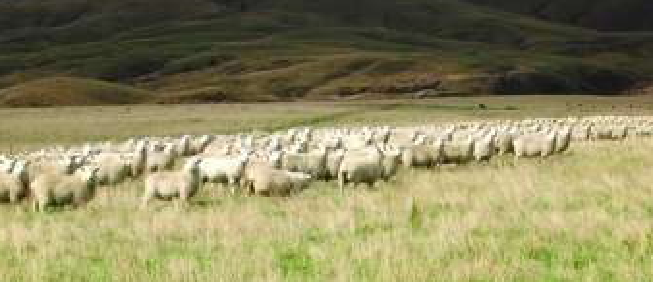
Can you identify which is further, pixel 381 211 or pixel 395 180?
pixel 395 180

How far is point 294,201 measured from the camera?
51.9ft

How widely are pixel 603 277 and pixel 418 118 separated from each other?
45180mm

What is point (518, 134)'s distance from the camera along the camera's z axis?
101 ft

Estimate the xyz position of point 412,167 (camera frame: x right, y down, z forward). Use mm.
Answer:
(1964, 597, 22466)

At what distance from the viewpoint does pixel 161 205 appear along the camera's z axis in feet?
50.9

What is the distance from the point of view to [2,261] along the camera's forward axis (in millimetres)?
10267

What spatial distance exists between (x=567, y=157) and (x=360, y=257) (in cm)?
1561

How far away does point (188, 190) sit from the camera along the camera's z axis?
639 inches

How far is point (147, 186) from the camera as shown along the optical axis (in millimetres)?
16258

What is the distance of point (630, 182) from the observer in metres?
18.3

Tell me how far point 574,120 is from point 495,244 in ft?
101

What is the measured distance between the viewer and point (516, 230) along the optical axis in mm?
12475

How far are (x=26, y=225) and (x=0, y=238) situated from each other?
1.44 m

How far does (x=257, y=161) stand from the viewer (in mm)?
18742

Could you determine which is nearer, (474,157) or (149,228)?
(149,228)

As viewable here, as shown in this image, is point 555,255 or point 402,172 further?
point 402,172

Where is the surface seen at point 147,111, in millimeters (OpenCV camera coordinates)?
(-12784, -2129, 67944)

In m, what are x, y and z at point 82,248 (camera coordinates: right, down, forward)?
(-2.90, 1.27, 11.26)

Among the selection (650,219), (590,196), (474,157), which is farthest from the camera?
(474,157)

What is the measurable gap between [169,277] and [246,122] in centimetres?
4349

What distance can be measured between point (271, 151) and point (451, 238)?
35.7 feet

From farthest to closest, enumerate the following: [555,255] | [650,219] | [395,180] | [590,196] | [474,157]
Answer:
[474,157], [395,180], [590,196], [650,219], [555,255]
